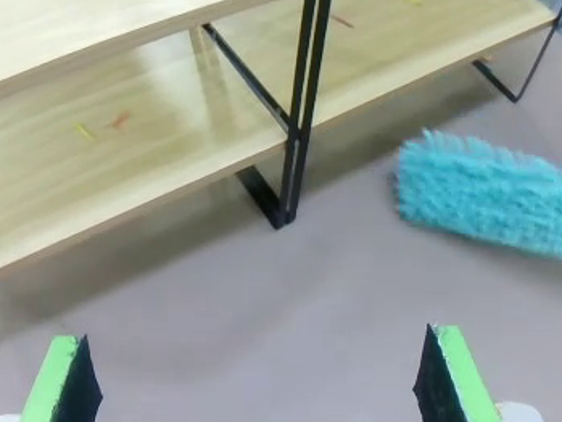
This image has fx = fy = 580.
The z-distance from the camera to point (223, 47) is 58.2 cm.
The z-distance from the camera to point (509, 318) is 62.7 cm.
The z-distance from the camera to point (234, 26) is 60.4 cm.
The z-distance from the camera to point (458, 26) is 62.9 cm.
